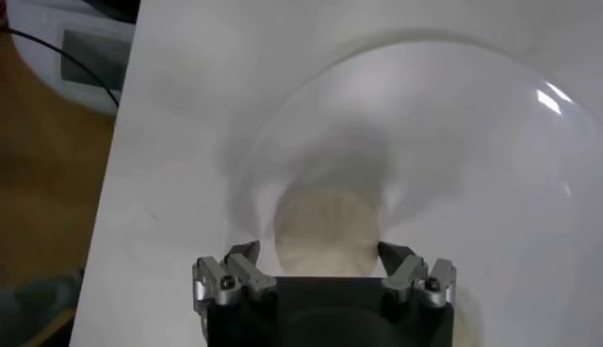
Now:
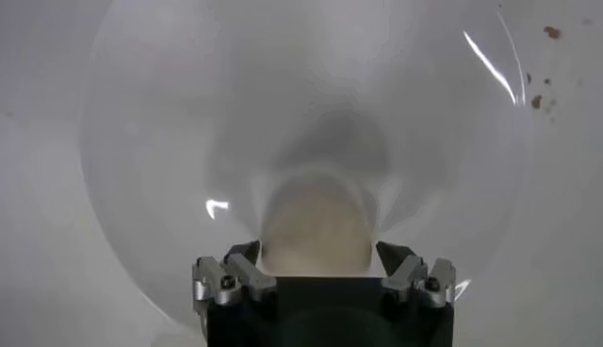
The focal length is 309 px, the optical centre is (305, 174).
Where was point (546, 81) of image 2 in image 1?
out of view
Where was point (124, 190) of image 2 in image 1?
hidden
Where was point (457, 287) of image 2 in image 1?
out of view
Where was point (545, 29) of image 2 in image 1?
out of view
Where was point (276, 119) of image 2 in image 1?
[387, 226]
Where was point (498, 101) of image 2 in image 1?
out of view
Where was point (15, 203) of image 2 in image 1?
[153, 294]
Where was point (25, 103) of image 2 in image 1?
[171, 206]
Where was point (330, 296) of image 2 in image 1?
on the gripper
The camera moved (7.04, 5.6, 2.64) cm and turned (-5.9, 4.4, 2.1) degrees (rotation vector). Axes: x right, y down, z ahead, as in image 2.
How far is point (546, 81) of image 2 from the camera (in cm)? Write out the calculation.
In image 1: out of view, so can't triangulate
Depth ~ 25.5 cm
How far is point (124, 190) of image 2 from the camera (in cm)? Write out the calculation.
In image 1: hidden, so can't triangulate
Depth ~ 22.2 cm
